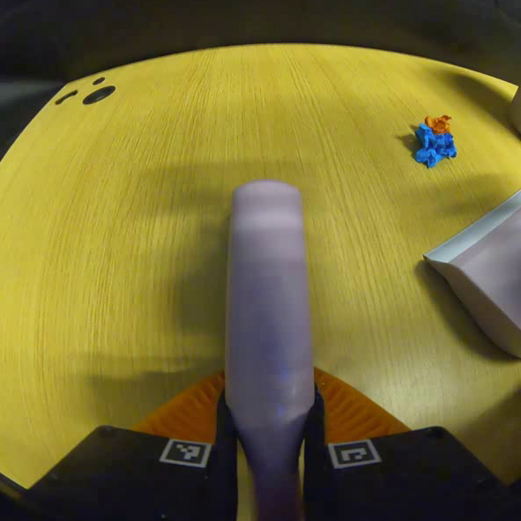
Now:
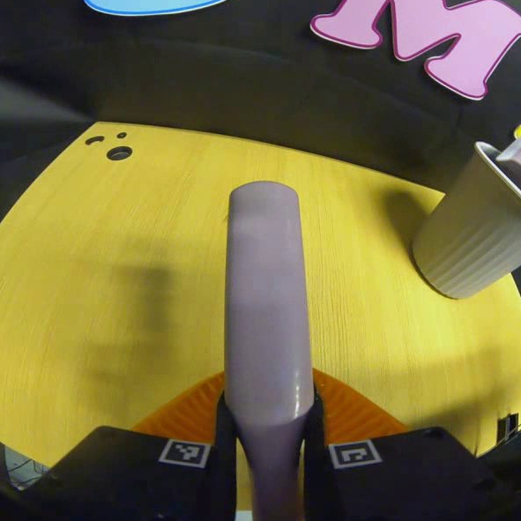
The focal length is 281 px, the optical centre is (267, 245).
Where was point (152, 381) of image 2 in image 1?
hidden
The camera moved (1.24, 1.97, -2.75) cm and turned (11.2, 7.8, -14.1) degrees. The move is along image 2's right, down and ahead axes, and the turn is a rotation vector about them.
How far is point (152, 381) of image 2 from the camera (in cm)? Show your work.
In image 1: hidden, so can't triangulate
Depth ≈ 26.0 cm
